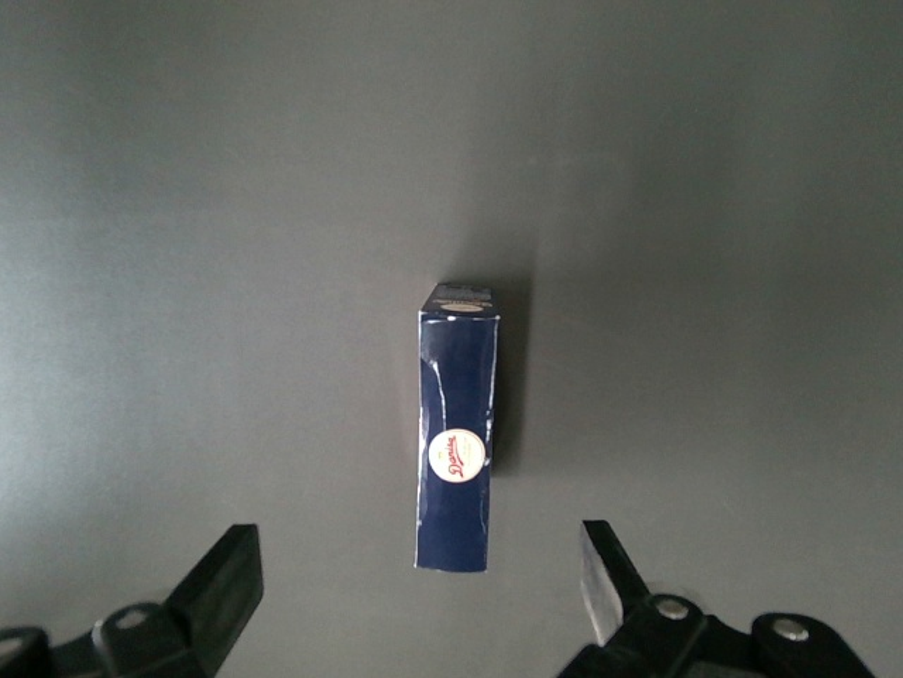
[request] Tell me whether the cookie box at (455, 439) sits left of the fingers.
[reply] No
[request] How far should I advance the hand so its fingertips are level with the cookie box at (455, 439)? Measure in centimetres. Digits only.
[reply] 11.9
